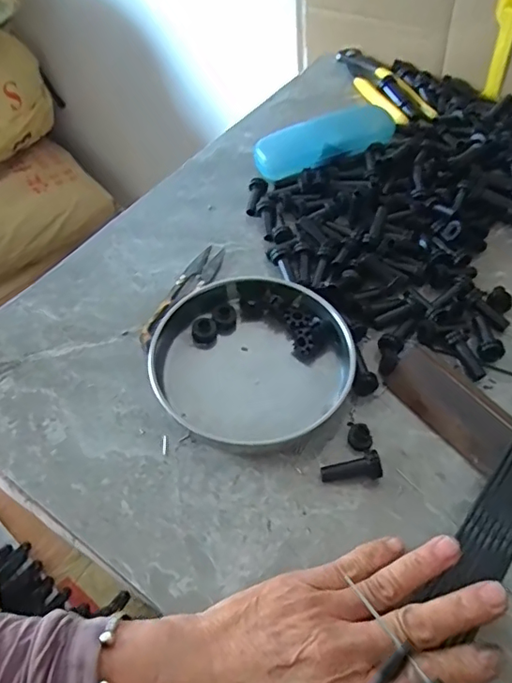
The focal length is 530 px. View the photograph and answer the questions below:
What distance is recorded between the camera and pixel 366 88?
2.037ft

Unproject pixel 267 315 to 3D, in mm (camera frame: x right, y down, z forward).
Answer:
(9, -21, 428)

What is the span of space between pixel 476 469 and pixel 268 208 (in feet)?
0.925

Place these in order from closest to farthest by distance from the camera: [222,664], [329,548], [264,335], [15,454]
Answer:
[222,664] → [329,548] → [15,454] → [264,335]

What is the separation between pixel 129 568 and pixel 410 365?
0.226 m

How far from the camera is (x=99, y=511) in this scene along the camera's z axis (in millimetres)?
335

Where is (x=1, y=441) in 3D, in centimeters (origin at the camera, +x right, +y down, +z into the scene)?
(-17.7, 7.0, 36.9)

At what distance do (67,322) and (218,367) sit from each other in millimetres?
135

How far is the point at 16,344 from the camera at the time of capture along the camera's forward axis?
414 mm

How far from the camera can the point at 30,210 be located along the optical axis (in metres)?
1.089

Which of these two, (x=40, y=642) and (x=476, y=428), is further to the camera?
(x=476, y=428)

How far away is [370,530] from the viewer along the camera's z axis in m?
0.322

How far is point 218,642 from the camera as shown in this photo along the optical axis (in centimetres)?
26.1

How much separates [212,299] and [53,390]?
13.8 centimetres

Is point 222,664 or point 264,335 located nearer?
point 222,664

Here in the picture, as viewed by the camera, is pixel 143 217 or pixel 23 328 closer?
pixel 23 328

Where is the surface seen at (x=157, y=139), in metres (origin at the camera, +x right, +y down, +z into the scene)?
(-0.306, -0.625, 1.637)

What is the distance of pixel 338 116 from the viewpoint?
555mm

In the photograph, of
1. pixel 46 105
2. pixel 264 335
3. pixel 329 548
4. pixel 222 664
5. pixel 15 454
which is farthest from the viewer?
pixel 46 105

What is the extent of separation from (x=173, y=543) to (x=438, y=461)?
0.589 ft

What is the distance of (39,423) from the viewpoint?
37.3 cm

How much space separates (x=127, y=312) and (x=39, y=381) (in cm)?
8.6

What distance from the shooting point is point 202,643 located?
0.260 meters
